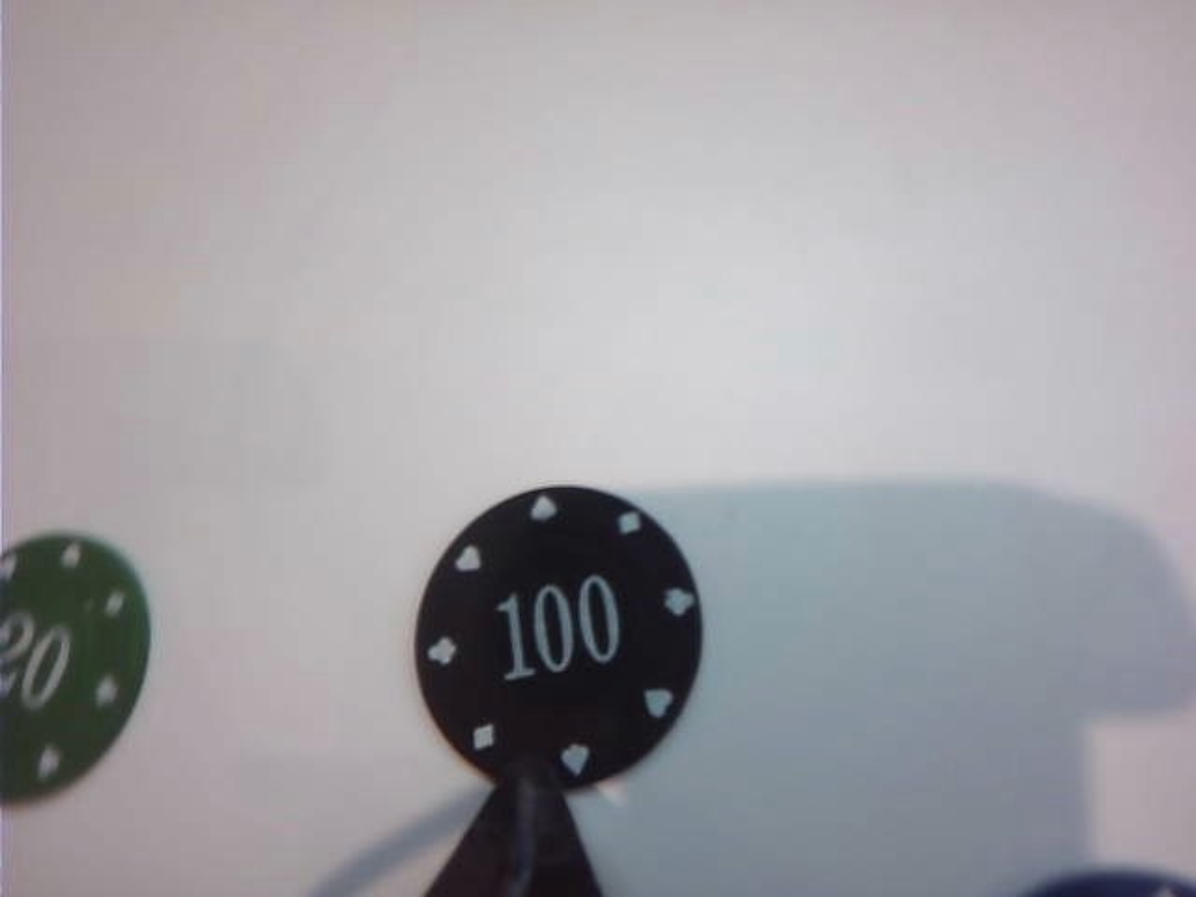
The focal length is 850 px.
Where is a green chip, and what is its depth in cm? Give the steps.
Pixel: (58, 666)
Endpoints: (75, 535), (75, 782)
Size in the image = 782 - 535 = 247 px
Real size: about 3.7 cm
Distance = focal length * real size / size in the image = 850 * 3.7 / 247 = 12.7 cm
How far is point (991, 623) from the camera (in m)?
0.10
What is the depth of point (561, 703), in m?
0.11
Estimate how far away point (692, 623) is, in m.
0.11
